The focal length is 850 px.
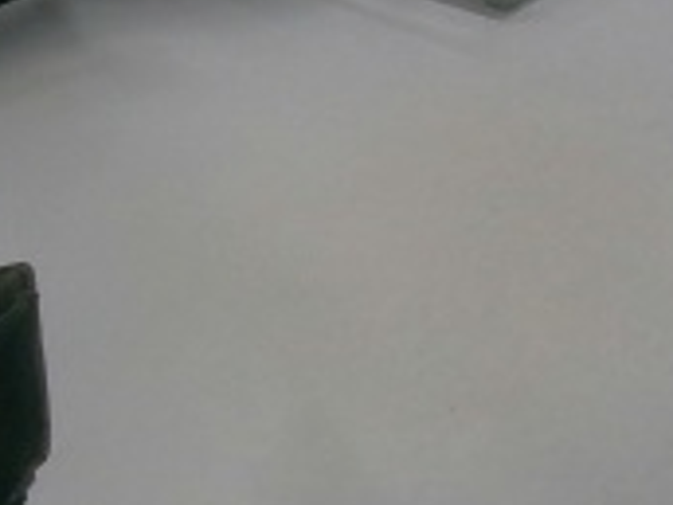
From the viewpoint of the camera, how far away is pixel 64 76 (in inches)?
16.46

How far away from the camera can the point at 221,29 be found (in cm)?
40.9

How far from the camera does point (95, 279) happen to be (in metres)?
0.276

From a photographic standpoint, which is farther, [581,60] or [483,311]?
[581,60]

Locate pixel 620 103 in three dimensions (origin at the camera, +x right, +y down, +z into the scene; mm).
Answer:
(92, -48, 272)

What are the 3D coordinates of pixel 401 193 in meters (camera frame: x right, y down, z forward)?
(0.020, -0.018, 0.266)

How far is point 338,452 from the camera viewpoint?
195 millimetres

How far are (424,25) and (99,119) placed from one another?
0.471ft

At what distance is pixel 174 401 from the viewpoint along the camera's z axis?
0.223 m

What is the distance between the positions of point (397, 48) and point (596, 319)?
0.576 feet

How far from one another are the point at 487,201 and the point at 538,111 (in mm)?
49

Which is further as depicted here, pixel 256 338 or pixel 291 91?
pixel 291 91

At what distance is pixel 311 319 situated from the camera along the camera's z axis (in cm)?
23.2

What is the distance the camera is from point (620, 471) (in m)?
0.170

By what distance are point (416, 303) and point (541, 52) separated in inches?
5.26

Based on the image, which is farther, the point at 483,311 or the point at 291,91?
the point at 291,91

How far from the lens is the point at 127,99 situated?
377mm

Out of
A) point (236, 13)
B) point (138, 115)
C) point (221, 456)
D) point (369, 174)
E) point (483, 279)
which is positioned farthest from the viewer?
point (236, 13)

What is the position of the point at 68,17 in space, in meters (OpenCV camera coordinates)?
(-0.151, -0.133, 0.486)

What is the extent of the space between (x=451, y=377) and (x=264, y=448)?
0.047m

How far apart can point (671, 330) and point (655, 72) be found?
0.392ft

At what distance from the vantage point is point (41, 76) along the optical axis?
0.427m

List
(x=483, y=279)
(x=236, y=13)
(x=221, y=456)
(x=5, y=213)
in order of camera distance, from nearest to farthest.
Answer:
(x=221, y=456), (x=483, y=279), (x=5, y=213), (x=236, y=13)
